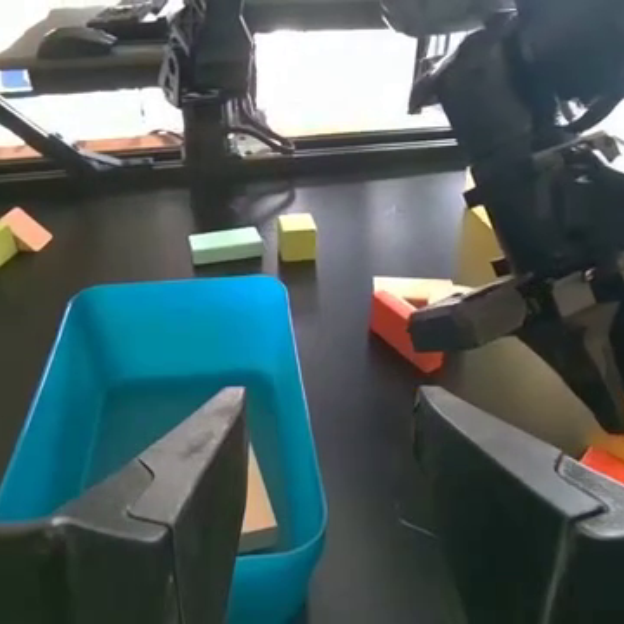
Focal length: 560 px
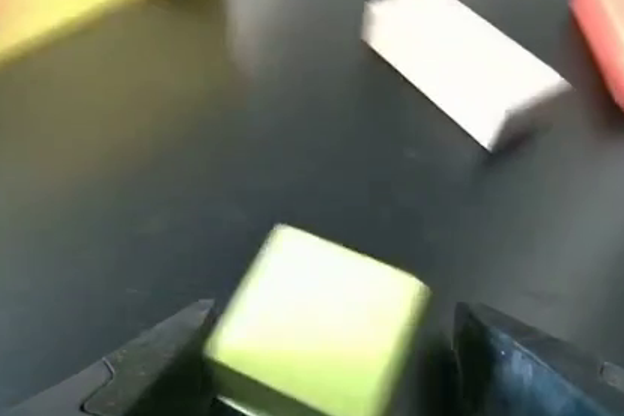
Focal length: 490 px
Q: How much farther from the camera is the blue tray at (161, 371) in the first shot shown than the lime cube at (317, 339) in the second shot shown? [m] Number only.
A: 0.282
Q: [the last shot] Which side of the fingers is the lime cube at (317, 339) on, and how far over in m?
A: left by 0.006
